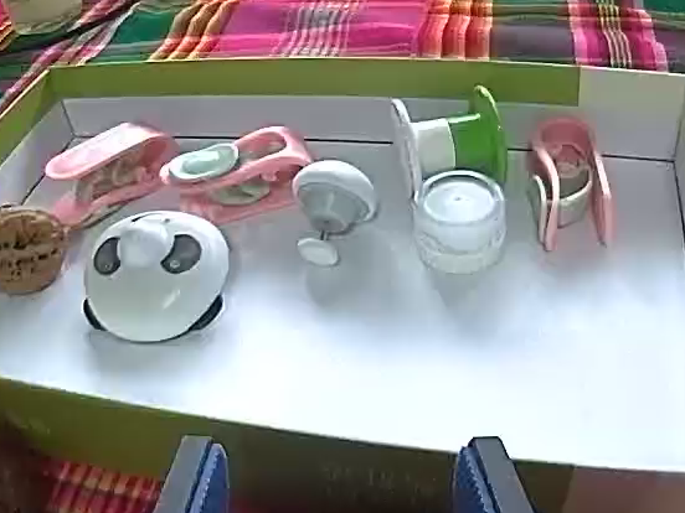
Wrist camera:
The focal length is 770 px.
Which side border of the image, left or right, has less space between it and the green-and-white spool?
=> Right
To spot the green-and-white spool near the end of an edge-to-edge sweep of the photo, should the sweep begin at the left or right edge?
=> Left
